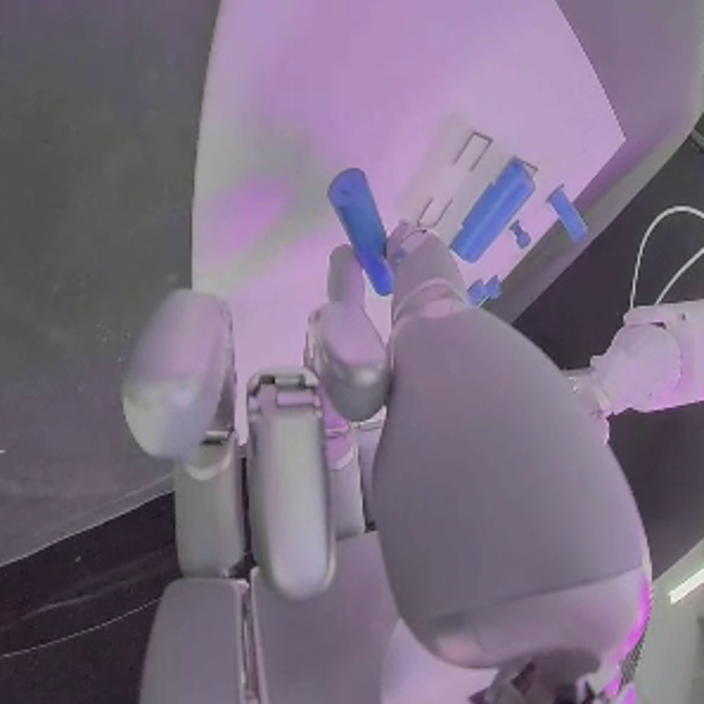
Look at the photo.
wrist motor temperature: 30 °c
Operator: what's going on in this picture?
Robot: a grey robotic hand is reaching over a pale, pinkish table and holding a blue cylinder-like piece, with more blue parts lying nearby.
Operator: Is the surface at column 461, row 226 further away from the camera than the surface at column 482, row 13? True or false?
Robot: true
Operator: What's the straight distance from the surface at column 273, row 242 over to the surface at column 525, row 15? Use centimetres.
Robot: 14.5 centimetres
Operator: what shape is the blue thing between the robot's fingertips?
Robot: it's shaped like a long cylinder.
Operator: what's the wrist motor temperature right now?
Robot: the wrist motor is at 30 °c.
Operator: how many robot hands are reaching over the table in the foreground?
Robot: there's just one robot hand in the foreground.
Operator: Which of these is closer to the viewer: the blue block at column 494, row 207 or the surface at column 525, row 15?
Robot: the surface at column 525, row 15
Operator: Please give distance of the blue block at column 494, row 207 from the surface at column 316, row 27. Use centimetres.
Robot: 13.3 centimetres
